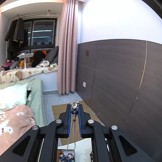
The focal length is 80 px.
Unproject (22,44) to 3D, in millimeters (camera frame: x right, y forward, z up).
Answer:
(-1793, 1722, 1212)

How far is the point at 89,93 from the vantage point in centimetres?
140.0

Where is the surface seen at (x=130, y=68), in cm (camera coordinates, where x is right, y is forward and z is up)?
(50.6, 65.1, 13.9)

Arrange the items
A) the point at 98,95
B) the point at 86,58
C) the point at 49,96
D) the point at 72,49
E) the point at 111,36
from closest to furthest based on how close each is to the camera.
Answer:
the point at 111,36 < the point at 98,95 < the point at 86,58 < the point at 72,49 < the point at 49,96

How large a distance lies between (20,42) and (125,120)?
275.0cm

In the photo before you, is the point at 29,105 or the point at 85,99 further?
the point at 85,99

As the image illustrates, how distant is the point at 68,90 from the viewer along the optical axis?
5.809 ft

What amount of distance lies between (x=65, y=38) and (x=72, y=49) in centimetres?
28.6

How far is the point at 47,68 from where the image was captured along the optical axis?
1.539 meters

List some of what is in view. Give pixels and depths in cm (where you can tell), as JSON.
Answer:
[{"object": "bed", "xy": [11, 99], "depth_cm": 53.5}, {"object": "white tabletop", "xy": [84, 145], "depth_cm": 36.5}, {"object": "black jewelry box", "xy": [66, 156]}, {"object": "silver necklace", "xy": [74, 125]}, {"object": "dark panelled wall", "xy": [123, 81], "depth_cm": 75.3}]

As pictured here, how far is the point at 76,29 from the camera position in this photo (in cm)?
137.6

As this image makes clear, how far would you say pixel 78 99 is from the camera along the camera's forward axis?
1.668m

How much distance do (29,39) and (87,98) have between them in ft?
8.117

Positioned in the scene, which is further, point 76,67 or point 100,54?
point 76,67

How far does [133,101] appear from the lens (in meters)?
0.634

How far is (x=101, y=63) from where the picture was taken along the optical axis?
41.59 inches

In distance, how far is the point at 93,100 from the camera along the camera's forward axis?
1274 mm

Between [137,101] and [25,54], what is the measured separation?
6.764ft
